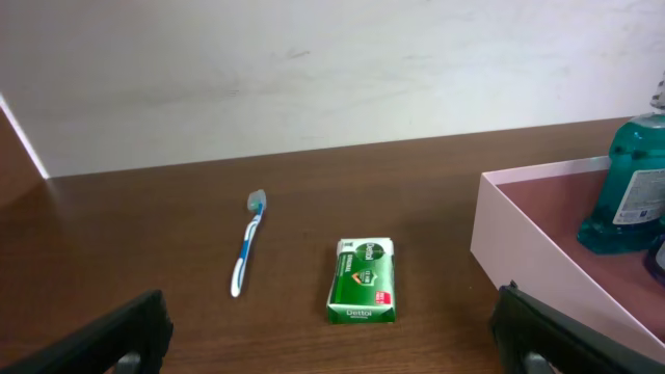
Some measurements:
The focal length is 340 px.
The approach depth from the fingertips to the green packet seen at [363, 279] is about 6 inches.
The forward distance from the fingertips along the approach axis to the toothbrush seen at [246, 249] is 9 inches.
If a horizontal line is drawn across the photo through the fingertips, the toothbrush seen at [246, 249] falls above it.
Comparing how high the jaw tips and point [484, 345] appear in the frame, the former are higher.
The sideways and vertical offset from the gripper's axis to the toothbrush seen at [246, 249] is 4 inches to the left and 6 inches down.
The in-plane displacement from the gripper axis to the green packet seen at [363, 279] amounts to 1 inch to the right and 5 inches down.
